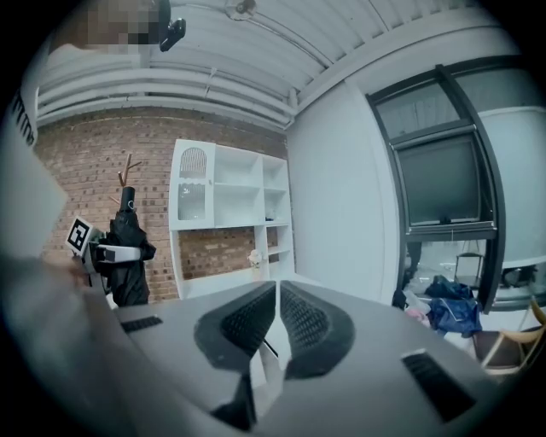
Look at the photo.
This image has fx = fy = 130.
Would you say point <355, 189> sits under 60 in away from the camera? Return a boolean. True
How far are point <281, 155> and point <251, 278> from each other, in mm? Approximately 1527 mm
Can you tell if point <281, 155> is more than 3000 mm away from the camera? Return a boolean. False
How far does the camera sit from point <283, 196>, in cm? Approximately 128.5 cm
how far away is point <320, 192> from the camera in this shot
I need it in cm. Approximately 131.7 cm
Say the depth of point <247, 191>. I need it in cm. Approximately 115.1 cm
